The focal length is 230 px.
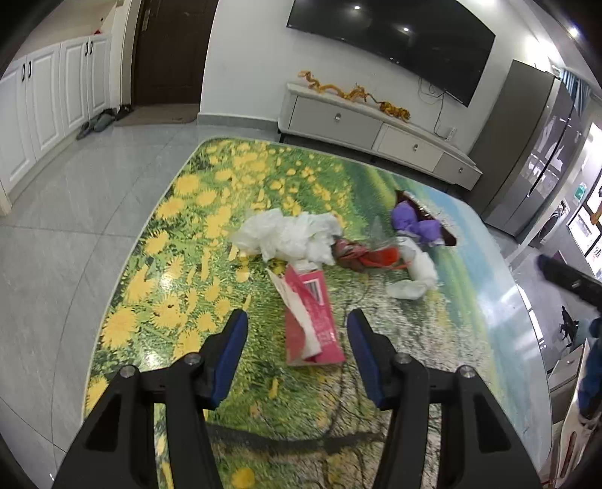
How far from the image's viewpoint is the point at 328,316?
14.2 cm

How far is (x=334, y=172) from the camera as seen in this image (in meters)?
0.330

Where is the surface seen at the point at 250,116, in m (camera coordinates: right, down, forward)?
(-0.350, -1.000, 1.458)

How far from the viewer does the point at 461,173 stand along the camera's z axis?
1.561 meters

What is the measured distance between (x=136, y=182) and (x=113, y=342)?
110.3cm

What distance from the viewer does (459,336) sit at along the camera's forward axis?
188mm

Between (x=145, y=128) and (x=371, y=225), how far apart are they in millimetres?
1856

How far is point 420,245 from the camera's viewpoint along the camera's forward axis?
26.4cm

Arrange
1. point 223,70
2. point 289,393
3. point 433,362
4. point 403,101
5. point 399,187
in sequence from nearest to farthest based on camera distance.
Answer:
point 289,393 < point 433,362 < point 399,187 < point 223,70 < point 403,101

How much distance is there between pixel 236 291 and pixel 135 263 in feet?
0.307

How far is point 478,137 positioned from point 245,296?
2.547 metres

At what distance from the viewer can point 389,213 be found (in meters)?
0.295

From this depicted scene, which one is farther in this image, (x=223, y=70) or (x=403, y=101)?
(x=403, y=101)

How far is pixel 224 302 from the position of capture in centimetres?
16.2

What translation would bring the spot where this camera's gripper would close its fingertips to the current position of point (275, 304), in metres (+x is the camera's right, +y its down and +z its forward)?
(-0.017, 0.004, 0.041)

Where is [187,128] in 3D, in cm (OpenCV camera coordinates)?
(-79.8, -90.9, 136.3)

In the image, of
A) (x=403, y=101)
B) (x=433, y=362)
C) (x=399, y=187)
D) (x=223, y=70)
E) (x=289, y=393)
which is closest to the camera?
(x=289, y=393)

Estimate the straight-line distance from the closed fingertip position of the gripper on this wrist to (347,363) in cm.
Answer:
6.2

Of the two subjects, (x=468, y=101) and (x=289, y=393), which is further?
(x=468, y=101)

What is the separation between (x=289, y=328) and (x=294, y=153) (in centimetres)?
28.4

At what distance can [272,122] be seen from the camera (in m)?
1.498

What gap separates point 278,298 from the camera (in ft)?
0.578

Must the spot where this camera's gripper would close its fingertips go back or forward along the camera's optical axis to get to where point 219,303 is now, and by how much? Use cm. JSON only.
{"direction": "forward", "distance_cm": 3.0}

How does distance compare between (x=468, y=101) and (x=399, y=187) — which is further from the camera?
(x=468, y=101)

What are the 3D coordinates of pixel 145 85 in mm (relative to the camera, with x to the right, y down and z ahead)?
(-1523, -1676, 1450)

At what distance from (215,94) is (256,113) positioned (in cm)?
34.7

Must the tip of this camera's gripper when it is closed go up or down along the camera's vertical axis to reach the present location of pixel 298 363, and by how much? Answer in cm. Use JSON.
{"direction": "down", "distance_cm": 3.5}
